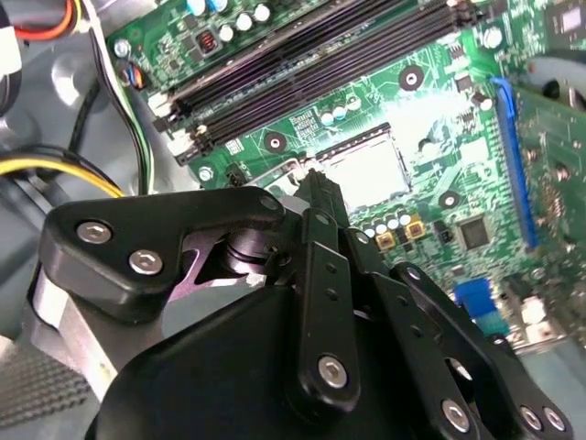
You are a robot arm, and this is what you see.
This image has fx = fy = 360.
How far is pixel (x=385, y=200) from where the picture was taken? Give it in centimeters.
20.7 cm
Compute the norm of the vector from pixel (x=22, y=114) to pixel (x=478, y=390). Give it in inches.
9.8 in
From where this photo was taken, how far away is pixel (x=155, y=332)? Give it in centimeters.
7.4 cm
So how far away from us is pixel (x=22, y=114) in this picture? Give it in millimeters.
201 mm
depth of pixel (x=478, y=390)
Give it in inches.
3.7 in
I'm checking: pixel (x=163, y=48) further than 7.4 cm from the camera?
yes
